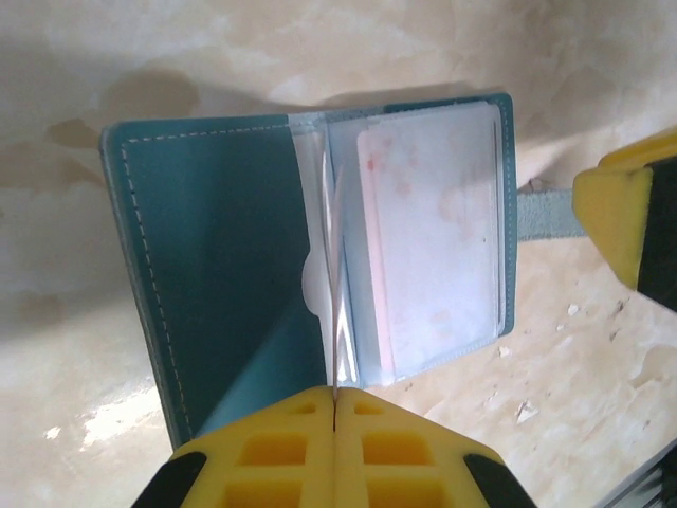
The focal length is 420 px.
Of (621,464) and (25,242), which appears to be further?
(621,464)

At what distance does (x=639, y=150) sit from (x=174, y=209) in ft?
0.493

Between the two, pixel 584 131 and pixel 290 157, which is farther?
pixel 584 131

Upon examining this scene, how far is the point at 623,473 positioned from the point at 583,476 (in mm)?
43

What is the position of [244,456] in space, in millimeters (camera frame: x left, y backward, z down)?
(14, -67, 32)

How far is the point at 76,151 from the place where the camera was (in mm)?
111

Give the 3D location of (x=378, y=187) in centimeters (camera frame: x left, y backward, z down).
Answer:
(-1.5, -13.7, -2.3)

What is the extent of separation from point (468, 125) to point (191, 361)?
0.118 metres

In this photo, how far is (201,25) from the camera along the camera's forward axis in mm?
117

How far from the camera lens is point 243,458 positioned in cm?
6.7

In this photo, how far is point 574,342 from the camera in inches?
8.60

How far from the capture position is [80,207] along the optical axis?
11.4 cm

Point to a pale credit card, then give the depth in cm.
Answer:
(434, 233), 14.9 cm

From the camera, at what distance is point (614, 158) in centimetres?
14.5

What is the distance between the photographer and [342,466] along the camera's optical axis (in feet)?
0.198

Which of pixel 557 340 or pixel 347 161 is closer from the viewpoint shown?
pixel 347 161

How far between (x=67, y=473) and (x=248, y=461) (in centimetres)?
9.4

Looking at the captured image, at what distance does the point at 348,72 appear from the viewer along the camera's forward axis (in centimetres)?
13.7
